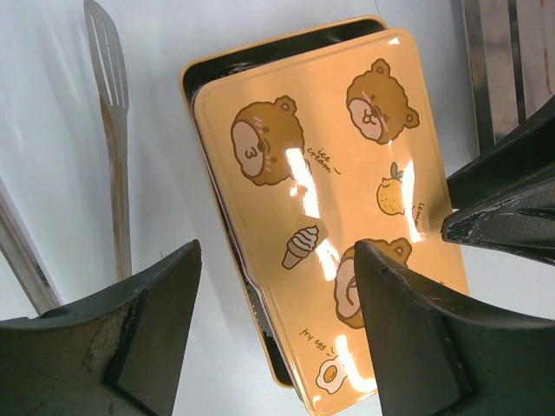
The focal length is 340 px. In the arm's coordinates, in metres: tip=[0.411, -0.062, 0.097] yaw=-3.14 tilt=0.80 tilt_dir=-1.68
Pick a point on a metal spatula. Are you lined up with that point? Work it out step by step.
Metal spatula: pixel (105, 45)
Spot straight below the gripper: (271, 240)
Gap right in the picture ≈ -0.097 m
Gap up in the picture ≈ 0.113 m
Picture right, in the arm's axes = (cos(yaw), sin(yaw)) = (cos(-3.14), sin(-3.14)) = (-1.000, -0.002)
Picture up, in the arm's axes = (-sin(yaw), cos(yaw)) = (0.002, -1.000)
Move = gap right · picture right + gap up · picture up = -0.097 · (-1.000, -0.002) + 0.113 · (0.002, -1.000) = (0.097, -0.113) m
Goal = tip + move = (0.411, -0.062) + (0.097, -0.113) = (0.508, -0.175) m
Distance to move = √(0.097² + (-0.113)²) = 0.149 m
Lined up (within 0.02 m)? 0.149 ≥ 0.02, so no
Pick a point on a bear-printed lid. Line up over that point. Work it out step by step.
Bear-printed lid: pixel (318, 138)
Spot straight below the gripper: (271, 240)
Gap right in the picture ≈ 0.024 m
Gap up in the picture ≈ 0.052 m
Picture right, in the arm's axes = (cos(yaw), sin(yaw)) = (cos(-3.14), sin(-3.14)) = (-1.000, -0.002)
Picture up, in the arm's axes = (-sin(yaw), cos(yaw)) = (0.002, -1.000)
Move = gap right · picture right + gap up · picture up = 0.024 · (-1.000, -0.002) + 0.052 · (0.002, -1.000) = (-0.024, -0.052) m
Goal = tip + move = (0.411, -0.062) + (-0.024, -0.052) = (0.387, -0.114) m
Distance to move = √((-0.024)² + (-0.052)²) = 0.057 m
Lined up already (within 0.02 m)? 0.057 ≥ 0.02, so no
